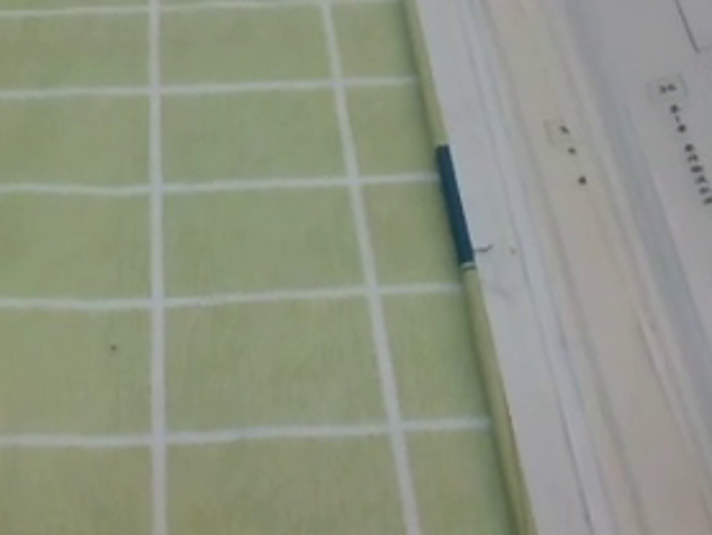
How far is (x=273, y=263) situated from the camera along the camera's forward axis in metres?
0.37

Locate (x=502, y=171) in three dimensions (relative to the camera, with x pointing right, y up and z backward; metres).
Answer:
(0.036, 0.024, -0.386)

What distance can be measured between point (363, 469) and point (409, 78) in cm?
13.5

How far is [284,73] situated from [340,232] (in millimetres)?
66

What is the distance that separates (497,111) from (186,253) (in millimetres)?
92

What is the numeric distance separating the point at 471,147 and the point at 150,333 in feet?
0.32

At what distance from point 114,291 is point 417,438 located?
80mm

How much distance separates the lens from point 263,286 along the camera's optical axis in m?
0.36

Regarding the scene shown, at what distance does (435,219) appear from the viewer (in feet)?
1.24

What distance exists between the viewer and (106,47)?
1.403ft

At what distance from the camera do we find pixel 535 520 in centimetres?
31.4

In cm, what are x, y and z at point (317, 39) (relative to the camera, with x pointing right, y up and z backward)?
(-1.1, 6.4, -43.4)

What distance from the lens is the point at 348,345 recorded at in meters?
0.35

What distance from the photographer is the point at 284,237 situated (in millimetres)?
373

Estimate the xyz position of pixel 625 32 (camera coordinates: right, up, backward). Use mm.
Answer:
(71, 62, -413)

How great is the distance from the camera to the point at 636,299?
351 mm

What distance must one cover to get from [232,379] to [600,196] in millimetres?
101

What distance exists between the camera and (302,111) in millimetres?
409
